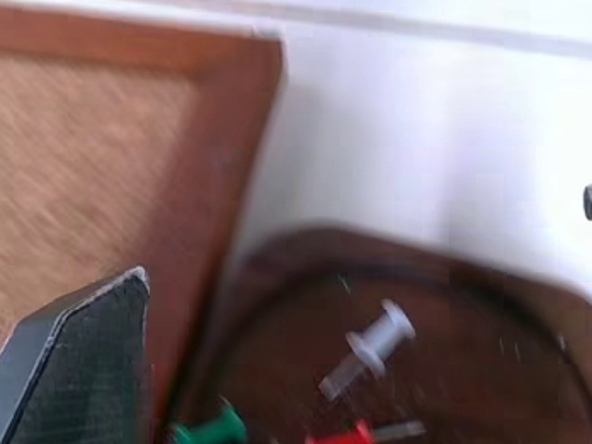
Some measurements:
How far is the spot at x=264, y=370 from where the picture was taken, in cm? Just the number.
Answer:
14.6
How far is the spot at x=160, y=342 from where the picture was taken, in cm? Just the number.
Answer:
14.6
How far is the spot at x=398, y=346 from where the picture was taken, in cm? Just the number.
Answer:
15.1
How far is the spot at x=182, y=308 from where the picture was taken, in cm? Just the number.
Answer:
14.9
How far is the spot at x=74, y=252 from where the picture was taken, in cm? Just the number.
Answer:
15.7
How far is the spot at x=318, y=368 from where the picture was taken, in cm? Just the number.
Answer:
14.7
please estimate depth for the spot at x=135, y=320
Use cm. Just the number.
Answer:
10.3
